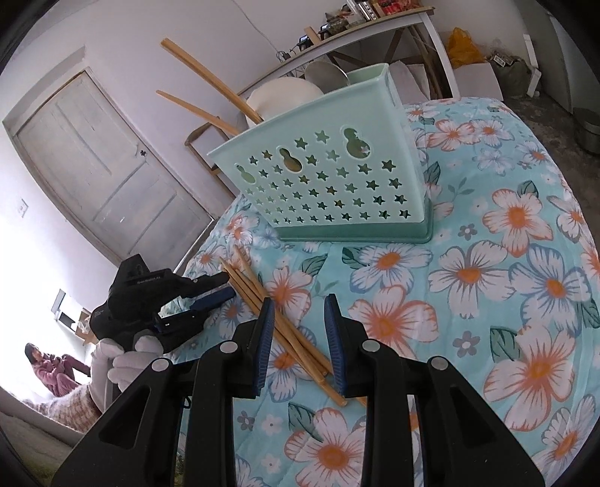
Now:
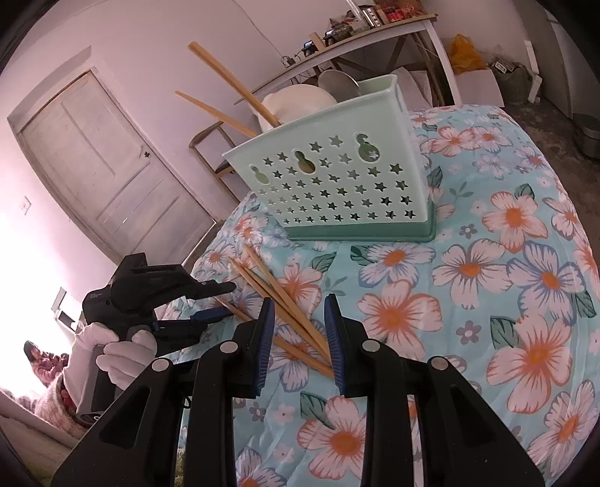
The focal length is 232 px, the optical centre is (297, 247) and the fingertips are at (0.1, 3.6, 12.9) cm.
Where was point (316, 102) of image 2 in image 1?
[302, 96]
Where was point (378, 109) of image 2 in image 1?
[366, 100]
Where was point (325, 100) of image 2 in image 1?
[311, 94]
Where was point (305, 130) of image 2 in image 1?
[289, 126]
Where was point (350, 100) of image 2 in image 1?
[335, 91]
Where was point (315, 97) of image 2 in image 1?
[301, 91]
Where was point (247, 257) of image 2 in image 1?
[238, 258]
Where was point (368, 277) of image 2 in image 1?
[360, 282]
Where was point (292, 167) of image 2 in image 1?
[278, 165]
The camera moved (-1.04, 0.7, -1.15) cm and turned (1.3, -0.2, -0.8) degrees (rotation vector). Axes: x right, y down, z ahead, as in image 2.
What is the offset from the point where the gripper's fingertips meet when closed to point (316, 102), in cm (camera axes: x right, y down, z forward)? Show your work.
In image 1: (302, 96)
Lens distortion: too large to triangulate
Depth by eye ≈ 16.0 cm
Right of the camera ≈ 1.6 cm
Down from the camera ≈ -11.7 cm
Offset = (right, down, depth) − fingertips = (1.6, -11.7, 16.0) − (0.1, 3.6, 12.9) = (1.5, -15.3, 3.1) cm
Between the fingers? no
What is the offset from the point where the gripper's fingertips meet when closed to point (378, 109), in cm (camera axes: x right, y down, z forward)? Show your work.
In image 1: (366, 100)
Lens distortion: too large to triangulate
Depth by eye ≈ 12.1 cm
Right of the camera ≈ 5.1 cm
Down from the camera ≈ -8.8 cm
Offset = (right, down, depth) − fingertips = (5.1, -8.8, 12.1) − (0.1, 3.6, 12.9) = (5.0, -12.4, -0.8) cm
Between the fingers? no
